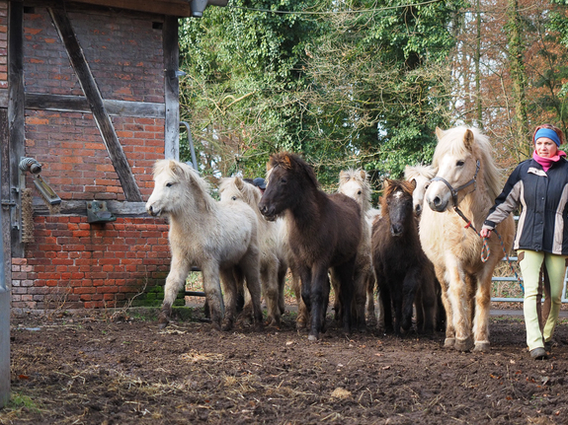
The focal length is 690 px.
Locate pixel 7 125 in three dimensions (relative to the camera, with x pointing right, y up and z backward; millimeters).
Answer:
(-3664, 1151, -9207)

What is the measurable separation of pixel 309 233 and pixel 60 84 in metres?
4.13

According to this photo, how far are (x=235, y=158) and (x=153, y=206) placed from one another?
514 inches

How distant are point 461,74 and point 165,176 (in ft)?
52.8

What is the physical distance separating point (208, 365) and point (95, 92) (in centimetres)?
522

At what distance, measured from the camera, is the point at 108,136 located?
32.3 feet

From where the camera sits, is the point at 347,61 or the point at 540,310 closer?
the point at 540,310

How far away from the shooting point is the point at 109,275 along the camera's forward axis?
385 inches

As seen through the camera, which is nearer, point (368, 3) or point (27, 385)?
point (27, 385)

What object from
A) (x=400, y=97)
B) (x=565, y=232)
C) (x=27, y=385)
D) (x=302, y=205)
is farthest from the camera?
(x=400, y=97)

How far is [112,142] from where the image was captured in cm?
986

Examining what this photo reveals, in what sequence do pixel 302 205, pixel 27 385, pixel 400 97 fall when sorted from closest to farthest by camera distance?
pixel 27 385 → pixel 302 205 → pixel 400 97

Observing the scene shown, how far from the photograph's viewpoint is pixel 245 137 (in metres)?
20.4

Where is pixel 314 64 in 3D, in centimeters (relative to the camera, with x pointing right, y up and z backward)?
(82, 398, -1863)

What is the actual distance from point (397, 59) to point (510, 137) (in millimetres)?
3940

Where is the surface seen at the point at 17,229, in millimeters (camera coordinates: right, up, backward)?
(-3551, -224, -9234)

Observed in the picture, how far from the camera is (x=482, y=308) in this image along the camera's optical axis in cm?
719

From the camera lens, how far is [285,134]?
64.0ft

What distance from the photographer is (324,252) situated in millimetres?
8389

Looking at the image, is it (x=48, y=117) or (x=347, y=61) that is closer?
(x=48, y=117)

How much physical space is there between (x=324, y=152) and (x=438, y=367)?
1397 centimetres

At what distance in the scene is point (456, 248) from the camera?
7.21 metres

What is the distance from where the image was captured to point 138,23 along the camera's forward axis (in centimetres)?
1014
